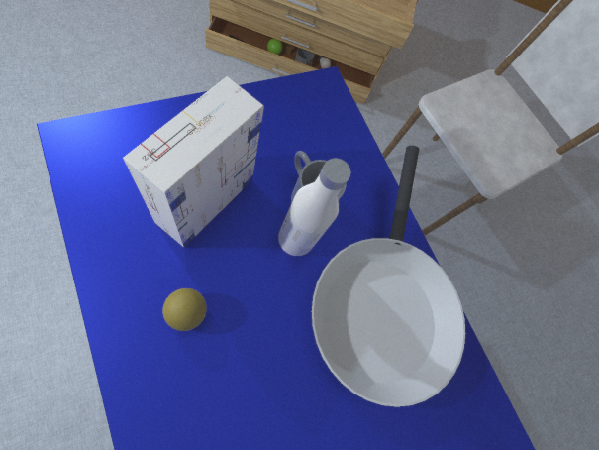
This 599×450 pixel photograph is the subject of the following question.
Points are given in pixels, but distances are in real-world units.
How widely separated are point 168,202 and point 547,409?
5.715 feet

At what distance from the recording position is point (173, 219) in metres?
0.444

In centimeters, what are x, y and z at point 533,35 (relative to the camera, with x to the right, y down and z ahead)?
(80.0, -64.9, 123.3)

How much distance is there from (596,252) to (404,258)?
176.5cm

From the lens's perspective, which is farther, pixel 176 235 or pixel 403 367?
pixel 403 367

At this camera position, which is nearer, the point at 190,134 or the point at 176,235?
the point at 190,134

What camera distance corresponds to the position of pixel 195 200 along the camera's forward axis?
459mm

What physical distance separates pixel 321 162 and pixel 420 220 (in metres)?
1.207

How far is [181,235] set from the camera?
0.506 metres

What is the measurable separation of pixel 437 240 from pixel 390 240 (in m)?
1.162

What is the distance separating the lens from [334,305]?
0.563 metres

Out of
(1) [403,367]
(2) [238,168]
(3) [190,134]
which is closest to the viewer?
(3) [190,134]

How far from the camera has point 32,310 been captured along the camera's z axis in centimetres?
123.4

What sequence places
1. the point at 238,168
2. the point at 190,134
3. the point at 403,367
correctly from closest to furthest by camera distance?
the point at 190,134, the point at 238,168, the point at 403,367

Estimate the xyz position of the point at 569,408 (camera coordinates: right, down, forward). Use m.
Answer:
(1.107, 0.752, 1.483)

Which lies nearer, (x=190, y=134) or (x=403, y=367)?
(x=190, y=134)

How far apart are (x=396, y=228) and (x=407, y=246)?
0.108ft

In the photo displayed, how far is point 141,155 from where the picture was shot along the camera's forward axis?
38.1 centimetres

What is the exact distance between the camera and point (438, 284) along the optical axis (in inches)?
22.97

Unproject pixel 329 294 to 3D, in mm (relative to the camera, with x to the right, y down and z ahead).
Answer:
(47, 109, 568)

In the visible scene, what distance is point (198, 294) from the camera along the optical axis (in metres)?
0.493

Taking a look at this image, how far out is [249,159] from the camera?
1.726 ft
